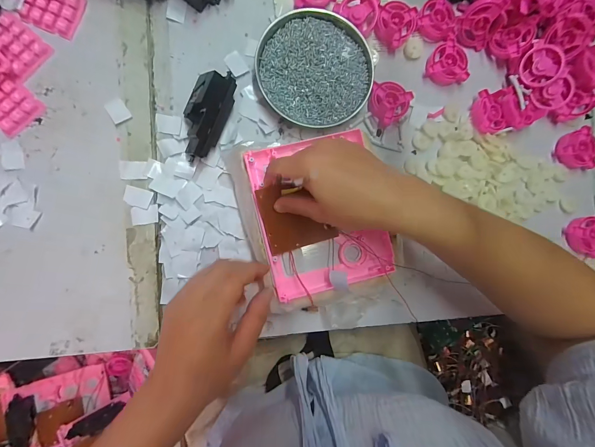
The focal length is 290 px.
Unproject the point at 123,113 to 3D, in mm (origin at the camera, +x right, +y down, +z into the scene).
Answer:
(-195, -123, 330)

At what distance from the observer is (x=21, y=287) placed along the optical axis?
12.50 inches

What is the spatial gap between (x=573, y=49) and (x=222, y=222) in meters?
0.479

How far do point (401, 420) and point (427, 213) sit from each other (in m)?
0.178

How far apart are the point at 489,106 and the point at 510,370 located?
2.143 ft

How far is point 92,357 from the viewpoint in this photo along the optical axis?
612mm

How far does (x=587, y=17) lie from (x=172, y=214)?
0.551 metres

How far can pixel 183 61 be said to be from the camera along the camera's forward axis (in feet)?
1.140

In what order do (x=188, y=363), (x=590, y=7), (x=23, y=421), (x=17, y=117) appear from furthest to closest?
(x=23, y=421) → (x=590, y=7) → (x=17, y=117) → (x=188, y=363)

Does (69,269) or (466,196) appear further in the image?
(466,196)

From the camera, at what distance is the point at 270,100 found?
34.7 cm

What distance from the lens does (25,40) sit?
0.313 m

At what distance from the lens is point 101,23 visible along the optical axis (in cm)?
33.1

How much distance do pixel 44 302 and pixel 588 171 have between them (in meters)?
0.693

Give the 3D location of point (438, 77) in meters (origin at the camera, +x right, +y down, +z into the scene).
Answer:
(0.180, -0.186, 0.375)

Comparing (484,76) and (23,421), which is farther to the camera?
(23,421)

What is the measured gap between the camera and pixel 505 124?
37.6 centimetres

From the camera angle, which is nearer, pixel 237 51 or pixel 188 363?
pixel 188 363

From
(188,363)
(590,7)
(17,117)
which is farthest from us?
(590,7)

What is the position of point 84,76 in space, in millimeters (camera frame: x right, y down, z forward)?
(-240, -165, 330)

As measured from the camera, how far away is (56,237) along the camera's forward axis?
1.048 feet

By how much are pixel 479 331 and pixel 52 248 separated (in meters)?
0.863

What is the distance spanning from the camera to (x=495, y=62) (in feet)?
1.291
